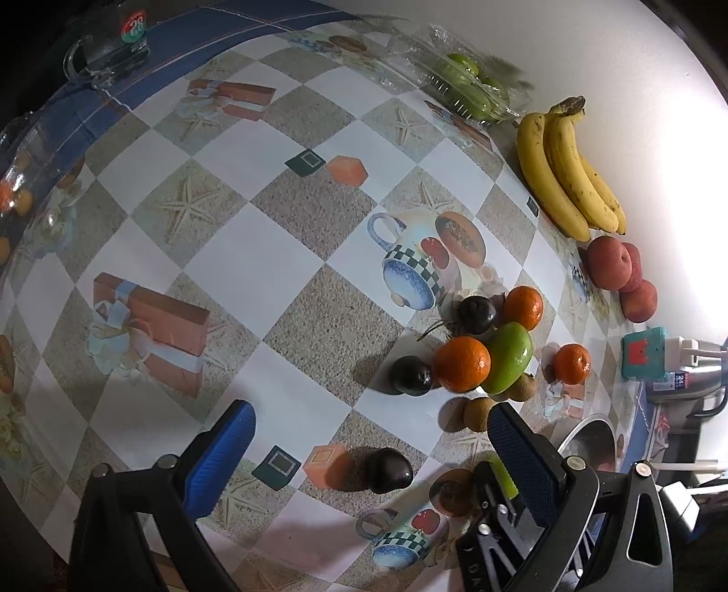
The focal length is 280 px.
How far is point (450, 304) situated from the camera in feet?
0.655

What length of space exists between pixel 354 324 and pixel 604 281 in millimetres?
343

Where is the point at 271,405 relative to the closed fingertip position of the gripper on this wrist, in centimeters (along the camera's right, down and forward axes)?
(-5.5, 1.3, 1.7)

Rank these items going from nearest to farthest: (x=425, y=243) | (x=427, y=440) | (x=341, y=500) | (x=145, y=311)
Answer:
(x=145, y=311) → (x=341, y=500) → (x=427, y=440) → (x=425, y=243)

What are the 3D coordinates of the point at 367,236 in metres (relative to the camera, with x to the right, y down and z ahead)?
(-0.001, -0.058, 0.185)

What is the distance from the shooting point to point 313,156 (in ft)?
0.589

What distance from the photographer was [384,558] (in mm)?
151

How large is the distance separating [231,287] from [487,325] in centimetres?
17.1

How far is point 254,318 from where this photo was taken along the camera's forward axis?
0.499ft

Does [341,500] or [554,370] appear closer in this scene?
[341,500]

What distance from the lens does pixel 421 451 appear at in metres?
0.175

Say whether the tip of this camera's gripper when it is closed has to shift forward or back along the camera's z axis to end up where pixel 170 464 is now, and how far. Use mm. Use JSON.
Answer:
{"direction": "back", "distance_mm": 71}

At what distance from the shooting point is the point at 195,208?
0.147 m

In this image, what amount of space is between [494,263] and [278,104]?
9.22 inches

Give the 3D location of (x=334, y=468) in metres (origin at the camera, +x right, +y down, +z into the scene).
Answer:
(-0.021, 0.090, 0.153)

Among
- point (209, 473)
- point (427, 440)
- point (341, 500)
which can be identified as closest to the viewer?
point (209, 473)

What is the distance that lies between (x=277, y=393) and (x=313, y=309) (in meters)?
0.054

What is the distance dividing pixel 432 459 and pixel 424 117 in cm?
30.6

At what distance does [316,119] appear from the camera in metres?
0.185

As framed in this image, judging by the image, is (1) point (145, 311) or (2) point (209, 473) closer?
(2) point (209, 473)

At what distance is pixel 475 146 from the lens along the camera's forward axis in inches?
9.57

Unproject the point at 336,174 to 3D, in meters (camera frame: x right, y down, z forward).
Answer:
(-0.024, -0.107, 0.184)

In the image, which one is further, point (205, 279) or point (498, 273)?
point (498, 273)

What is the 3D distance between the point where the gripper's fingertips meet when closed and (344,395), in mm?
37

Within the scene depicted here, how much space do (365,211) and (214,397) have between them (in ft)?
0.510

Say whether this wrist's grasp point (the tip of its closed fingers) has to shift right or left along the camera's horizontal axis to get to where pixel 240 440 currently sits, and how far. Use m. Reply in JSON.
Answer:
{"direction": "left", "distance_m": 0.049}

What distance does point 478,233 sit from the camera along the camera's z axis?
22.0cm
